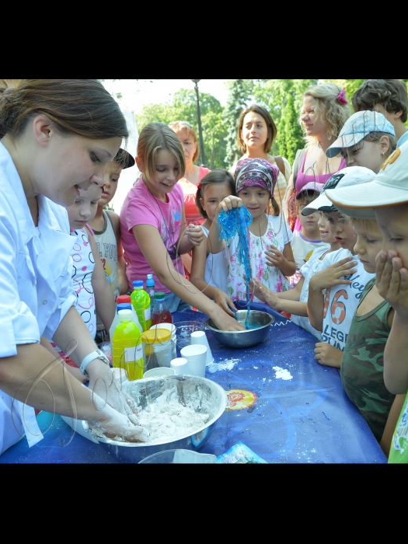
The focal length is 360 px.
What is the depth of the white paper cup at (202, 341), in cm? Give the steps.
Opposite edges: (195, 331), (207, 366)
Actual size ~ 22.9 cm
Size in pixels = sqrt((207 - 195)**2 + (366 - 331)**2) = 37 px
Depth = focal length * actual size / size in pixels = 360 * 22.9 / 37 = 222.8 cm
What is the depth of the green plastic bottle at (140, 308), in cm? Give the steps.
Opposite edges: (133, 282), (150, 326)
Actual size ~ 32.4 cm
Size in pixels = sqrt((150 - 133)**2 + (326 - 282)**2) = 47 px
Depth = focal length * actual size / size in pixels = 360 * 32.4 / 47 = 248.2 cm
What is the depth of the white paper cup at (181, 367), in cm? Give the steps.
Opposite edges: (170, 366), (189, 366)
Actual size ~ 9.8 cm
Size in pixels = 189 - 170 = 19 px
Depth = focal length * actual size / size in pixels = 360 * 9.8 / 19 = 185.7 cm
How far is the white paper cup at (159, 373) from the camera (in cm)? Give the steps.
Opposite edges: (143, 374), (175, 371)
Actual size ~ 16.8 cm
Size in pixels = sqrt((175 - 143)**2 + (374 - 371)**2) = 32 px
Depth = focal length * actual size / size in pixels = 360 * 16.8 / 32 = 189.0 cm
